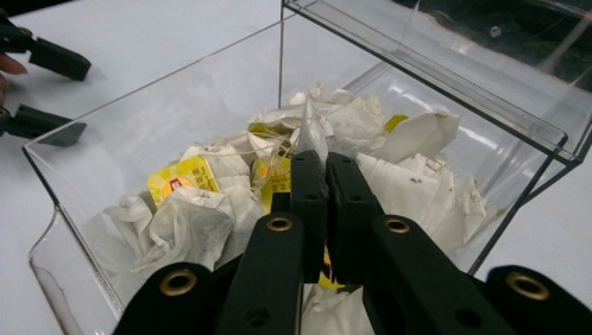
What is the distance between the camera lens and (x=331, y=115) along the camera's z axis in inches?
7.02

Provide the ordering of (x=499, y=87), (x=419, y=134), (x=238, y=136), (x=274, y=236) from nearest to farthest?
(x=274, y=236), (x=419, y=134), (x=238, y=136), (x=499, y=87)

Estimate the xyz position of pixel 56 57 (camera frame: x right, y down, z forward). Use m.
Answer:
(-0.207, -0.095, 0.261)

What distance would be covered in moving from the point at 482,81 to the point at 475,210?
0.823 ft

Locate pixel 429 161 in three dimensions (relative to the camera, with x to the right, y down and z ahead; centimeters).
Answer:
(6.7, -0.3, 15.1)

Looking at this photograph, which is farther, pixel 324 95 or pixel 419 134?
pixel 324 95

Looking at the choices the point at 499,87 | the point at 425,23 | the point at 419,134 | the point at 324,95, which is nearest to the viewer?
the point at 419,134

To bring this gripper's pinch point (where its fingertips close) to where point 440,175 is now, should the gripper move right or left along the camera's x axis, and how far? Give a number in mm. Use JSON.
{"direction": "right", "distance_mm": 61}

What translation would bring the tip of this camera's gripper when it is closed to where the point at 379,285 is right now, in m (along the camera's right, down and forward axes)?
(0.011, 0.021, -0.042)

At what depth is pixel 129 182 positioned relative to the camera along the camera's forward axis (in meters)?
0.215

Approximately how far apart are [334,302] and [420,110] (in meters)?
0.217

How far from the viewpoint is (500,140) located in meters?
0.266

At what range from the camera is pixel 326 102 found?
0.639 feet

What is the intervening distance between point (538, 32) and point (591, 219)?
148 mm

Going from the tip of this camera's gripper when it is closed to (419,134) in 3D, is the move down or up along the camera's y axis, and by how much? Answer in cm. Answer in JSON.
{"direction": "up", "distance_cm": 2.3}

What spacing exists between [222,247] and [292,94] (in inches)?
4.83

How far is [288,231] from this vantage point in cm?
6.9

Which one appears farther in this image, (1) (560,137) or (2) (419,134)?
(2) (419,134)

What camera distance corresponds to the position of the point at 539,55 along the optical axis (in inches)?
9.78

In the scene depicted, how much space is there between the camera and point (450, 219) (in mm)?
136

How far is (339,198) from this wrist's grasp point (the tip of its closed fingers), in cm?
3.1

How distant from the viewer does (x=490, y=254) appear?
204 millimetres

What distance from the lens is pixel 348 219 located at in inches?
3.06

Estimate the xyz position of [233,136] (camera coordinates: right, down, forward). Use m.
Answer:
(-0.035, -0.018, 0.173)

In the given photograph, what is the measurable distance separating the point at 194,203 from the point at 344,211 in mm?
95

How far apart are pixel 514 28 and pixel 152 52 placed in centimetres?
33.8
